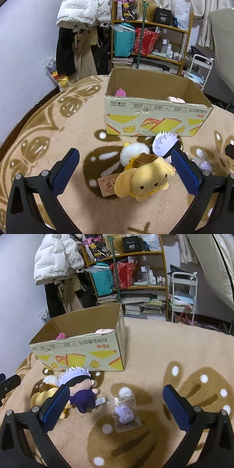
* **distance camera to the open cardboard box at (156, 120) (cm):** 22
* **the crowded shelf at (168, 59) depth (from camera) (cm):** 84
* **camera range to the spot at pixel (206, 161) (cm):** 20
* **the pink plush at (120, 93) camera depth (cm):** 30
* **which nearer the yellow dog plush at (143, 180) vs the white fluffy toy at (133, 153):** yellow dog plush
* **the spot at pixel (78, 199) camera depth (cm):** 16
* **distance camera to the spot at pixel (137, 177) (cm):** 16
